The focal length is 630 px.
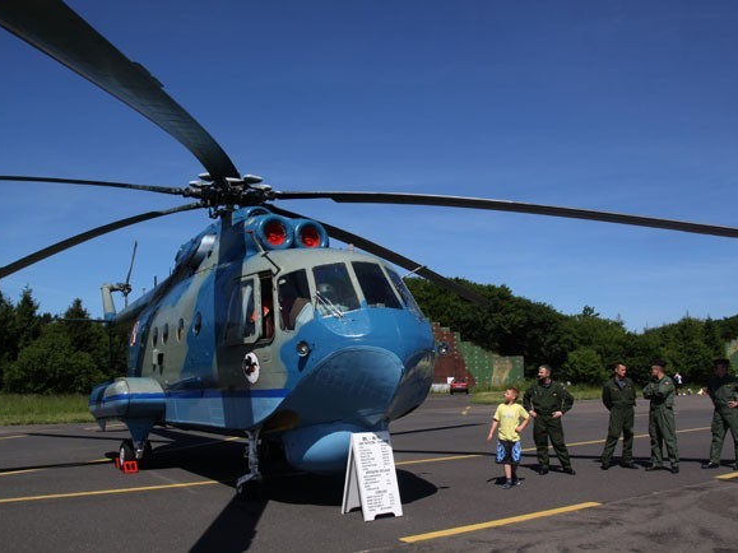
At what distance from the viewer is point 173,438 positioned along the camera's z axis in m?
18.2

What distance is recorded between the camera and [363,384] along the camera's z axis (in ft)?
24.1

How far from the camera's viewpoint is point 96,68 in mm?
4787

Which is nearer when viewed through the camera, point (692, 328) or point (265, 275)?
point (265, 275)

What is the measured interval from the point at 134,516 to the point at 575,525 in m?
5.23

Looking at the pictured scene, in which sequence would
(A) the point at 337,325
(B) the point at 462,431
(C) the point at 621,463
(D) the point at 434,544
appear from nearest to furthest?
(D) the point at 434,544, (A) the point at 337,325, (C) the point at 621,463, (B) the point at 462,431

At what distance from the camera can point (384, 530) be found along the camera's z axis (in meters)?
6.83

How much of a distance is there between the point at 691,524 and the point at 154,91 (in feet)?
22.9

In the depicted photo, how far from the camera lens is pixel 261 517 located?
7561mm

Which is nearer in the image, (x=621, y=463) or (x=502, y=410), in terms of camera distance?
(x=502, y=410)

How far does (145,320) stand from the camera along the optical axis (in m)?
12.8

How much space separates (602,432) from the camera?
1732 centimetres

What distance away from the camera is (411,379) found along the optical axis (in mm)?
7593

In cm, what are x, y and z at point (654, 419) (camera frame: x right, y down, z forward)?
(491, 247, 1077)

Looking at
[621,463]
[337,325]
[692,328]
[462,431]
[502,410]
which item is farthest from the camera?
[692,328]

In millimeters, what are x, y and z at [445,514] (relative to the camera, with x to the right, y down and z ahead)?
(921, 2861, 7581)

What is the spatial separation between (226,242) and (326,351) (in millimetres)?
3476

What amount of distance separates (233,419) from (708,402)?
3113 centimetres

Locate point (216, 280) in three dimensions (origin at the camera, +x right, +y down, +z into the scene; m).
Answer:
(-2.32, 0.07, 9.62)

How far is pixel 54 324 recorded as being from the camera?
57651 millimetres

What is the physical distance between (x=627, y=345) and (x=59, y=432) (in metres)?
67.2

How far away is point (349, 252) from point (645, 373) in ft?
238

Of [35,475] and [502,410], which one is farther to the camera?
[35,475]
